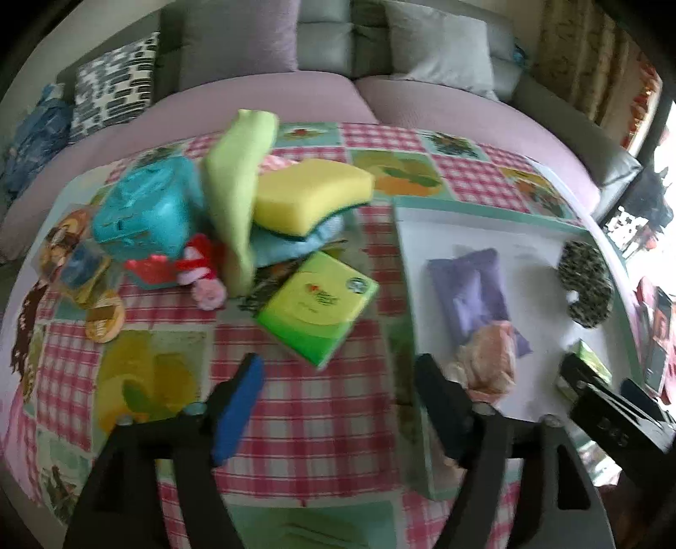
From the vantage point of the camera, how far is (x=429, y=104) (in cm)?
47.5

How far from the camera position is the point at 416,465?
13.6cm

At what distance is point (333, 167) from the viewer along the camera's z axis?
0.20 metres

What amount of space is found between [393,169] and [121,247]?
29.8 centimetres

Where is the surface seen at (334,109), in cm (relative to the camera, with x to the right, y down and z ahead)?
(-0.5, -35.5, 41.7)

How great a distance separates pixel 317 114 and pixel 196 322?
0.42 m

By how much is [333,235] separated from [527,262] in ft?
0.67

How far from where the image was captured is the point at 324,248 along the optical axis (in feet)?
0.72

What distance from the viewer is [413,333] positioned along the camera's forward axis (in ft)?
0.51

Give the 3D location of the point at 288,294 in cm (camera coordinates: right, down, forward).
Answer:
(-2.9, 0.2, 15.4)

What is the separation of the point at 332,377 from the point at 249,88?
0.69 meters

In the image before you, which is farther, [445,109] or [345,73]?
[345,73]

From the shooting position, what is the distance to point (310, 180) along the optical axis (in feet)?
0.60

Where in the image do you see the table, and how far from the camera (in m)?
[295, 380], 0.165 m

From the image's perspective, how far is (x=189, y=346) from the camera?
6.69 inches

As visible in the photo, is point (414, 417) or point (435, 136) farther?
point (435, 136)

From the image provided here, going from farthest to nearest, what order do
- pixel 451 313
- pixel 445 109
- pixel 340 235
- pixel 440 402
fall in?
pixel 445 109 → pixel 340 235 → pixel 451 313 → pixel 440 402

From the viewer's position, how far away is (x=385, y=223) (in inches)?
9.50
